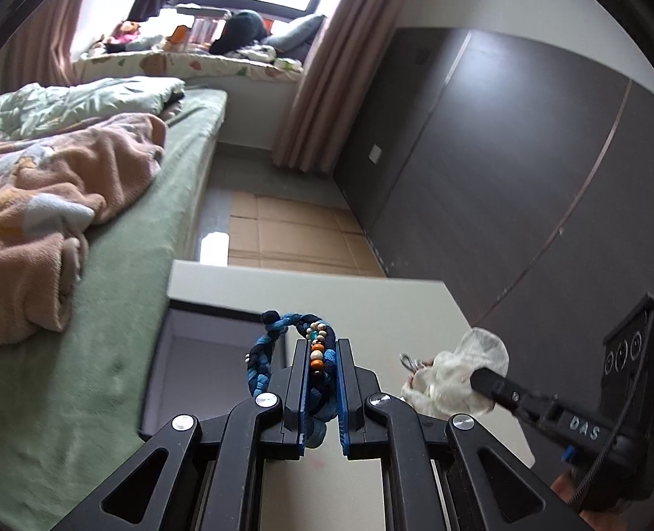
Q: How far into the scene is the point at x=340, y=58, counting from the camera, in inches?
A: Looks like 47.0 in.
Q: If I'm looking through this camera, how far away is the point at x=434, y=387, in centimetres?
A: Around 17.9 cm.
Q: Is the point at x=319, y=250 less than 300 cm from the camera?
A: yes
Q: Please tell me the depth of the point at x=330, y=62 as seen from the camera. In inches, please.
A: That's 47.2 in.
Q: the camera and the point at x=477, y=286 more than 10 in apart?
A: yes
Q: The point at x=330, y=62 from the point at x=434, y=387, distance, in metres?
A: About 1.587 m.
